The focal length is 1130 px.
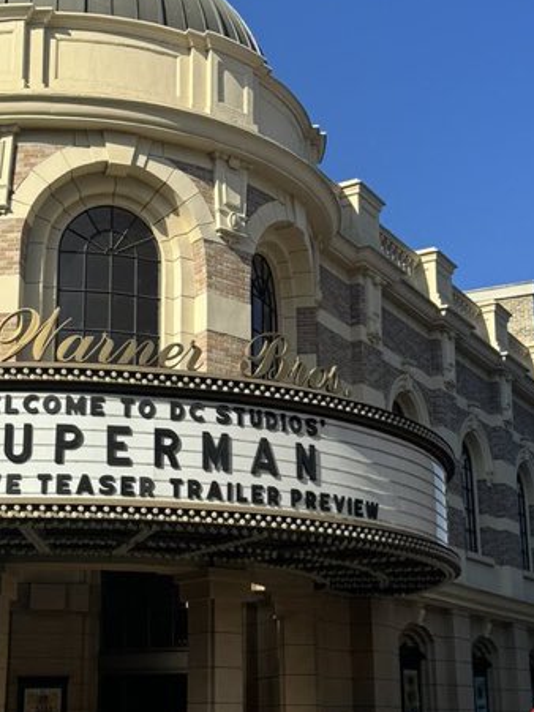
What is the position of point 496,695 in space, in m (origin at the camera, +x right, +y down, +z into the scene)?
(6.05, 8.95, 29.47)

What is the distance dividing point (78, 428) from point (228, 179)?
6240 millimetres

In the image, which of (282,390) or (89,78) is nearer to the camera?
(282,390)

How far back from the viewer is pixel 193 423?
1444 cm

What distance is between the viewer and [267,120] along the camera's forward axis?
20378mm

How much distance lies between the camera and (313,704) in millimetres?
19757

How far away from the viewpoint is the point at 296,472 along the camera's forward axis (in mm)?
15017

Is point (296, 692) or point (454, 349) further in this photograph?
point (454, 349)

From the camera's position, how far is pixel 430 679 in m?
24.9

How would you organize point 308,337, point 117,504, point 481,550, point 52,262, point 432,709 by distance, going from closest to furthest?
1. point 117,504
2. point 52,262
3. point 308,337
4. point 432,709
5. point 481,550

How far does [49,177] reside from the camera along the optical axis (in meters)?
17.5

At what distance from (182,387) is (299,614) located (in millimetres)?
7056

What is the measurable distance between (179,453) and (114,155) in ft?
19.0

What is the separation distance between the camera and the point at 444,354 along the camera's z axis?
28.0 meters

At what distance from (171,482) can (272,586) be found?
5.38 m

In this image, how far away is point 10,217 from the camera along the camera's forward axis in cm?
1716

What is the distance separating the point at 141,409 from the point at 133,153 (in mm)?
5339

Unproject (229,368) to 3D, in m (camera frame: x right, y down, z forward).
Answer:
(-0.58, 0.21, 17.72)

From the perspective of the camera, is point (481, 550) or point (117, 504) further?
point (481, 550)

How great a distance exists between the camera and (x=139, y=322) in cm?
1793

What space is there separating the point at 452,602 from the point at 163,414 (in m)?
13.5

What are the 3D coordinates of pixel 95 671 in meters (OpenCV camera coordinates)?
(-3.48, 6.42, 22.54)

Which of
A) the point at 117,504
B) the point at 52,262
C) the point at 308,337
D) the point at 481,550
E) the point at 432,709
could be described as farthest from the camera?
the point at 481,550
